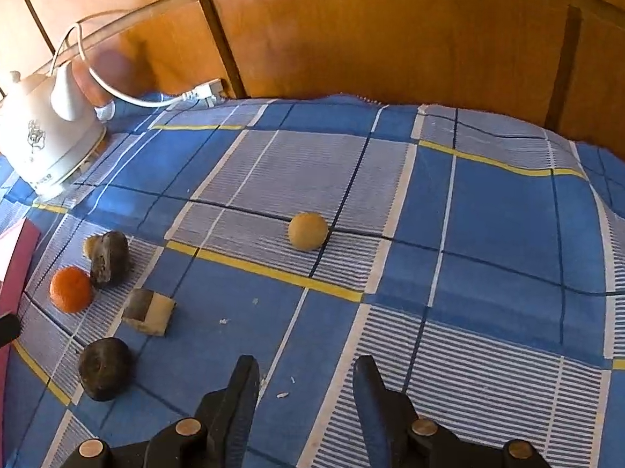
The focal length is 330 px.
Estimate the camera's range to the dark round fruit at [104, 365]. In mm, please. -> 180
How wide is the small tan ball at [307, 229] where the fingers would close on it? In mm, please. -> 26
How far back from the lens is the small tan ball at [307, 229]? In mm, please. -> 212
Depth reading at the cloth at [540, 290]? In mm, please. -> 174
